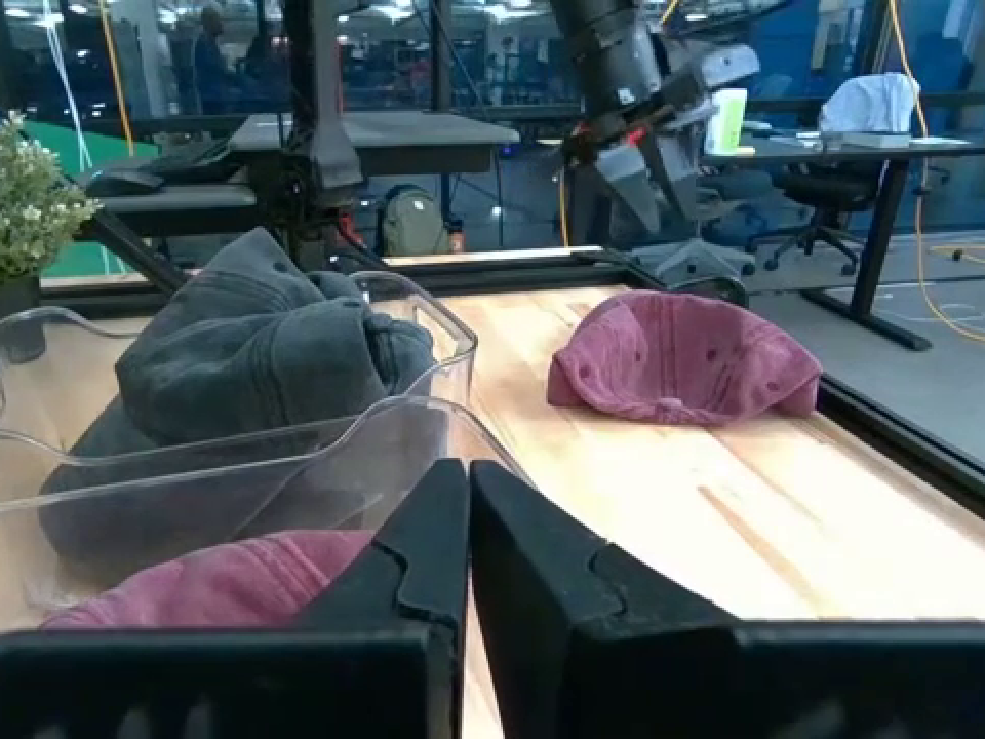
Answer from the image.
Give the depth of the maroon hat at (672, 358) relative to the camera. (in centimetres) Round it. 52 cm
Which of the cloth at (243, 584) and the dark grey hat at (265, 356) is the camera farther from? the dark grey hat
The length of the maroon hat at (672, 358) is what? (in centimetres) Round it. 18 cm
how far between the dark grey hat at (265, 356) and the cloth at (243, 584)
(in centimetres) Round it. 11 cm
